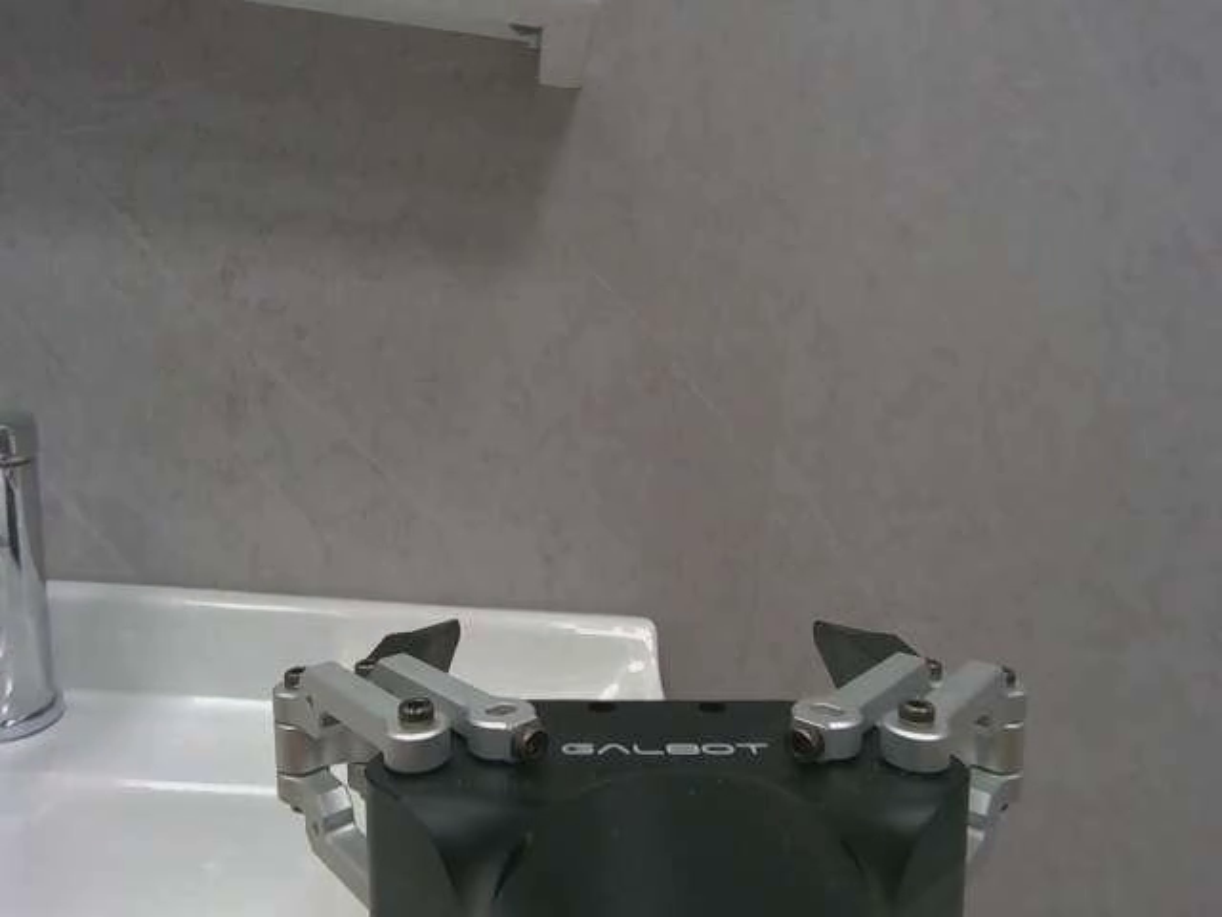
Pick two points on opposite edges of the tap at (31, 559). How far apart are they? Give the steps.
Physical size: about 18.8 cm
Edge pixels: (31, 415), (31, 732)
Apparent size = 732 - 415 = 317 px
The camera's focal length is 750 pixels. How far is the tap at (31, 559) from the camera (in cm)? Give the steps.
Depth = focal length * physical size / apparent size = 750 * 18.8 / 317 = 44.5 cm
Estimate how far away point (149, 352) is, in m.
0.485
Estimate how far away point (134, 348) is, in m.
0.484
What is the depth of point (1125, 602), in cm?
59.3
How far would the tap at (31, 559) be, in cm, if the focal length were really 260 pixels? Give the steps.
Depth = focal length * physical size / apparent size = 260 * 18.8 / 317 = 15.4 cm
